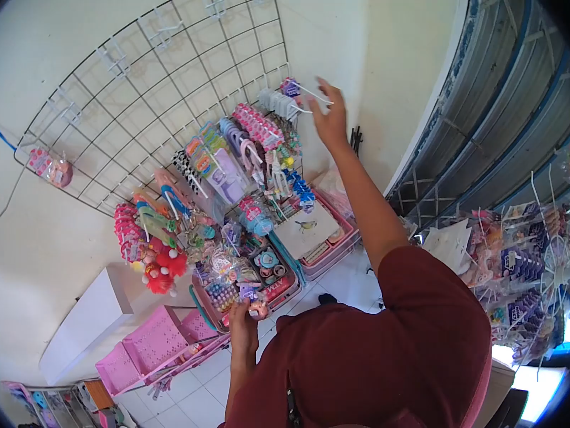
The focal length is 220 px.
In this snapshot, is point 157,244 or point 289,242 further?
point 289,242

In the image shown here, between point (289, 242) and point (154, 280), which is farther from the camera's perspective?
point (289, 242)

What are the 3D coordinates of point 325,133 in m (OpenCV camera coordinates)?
(0.083, -0.161, 0.418)

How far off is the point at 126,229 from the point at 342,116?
0.50m

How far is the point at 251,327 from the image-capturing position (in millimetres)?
432

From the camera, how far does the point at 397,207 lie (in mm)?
1256

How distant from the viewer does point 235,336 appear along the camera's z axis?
0.40 metres

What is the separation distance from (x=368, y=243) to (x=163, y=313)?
2.349 ft

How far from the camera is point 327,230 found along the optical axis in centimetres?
81.2

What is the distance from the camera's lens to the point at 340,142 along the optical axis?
417 millimetres

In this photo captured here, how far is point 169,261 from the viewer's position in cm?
40.8

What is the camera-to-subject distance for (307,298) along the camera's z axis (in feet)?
4.43

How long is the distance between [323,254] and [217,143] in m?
0.58

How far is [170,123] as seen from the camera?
351 millimetres

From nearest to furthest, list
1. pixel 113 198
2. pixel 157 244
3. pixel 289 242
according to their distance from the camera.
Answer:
pixel 113 198
pixel 157 244
pixel 289 242

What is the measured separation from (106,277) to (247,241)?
50.3 centimetres

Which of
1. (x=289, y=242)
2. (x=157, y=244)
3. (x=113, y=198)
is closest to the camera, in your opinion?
(x=113, y=198)

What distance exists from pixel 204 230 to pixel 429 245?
58.0cm

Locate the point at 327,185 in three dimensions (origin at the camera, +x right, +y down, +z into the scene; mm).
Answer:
(167, -112, 845)

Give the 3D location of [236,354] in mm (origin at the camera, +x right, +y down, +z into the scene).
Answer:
(-98, 300, 391)

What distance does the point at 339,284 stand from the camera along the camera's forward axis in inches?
55.74

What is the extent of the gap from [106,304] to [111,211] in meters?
0.27
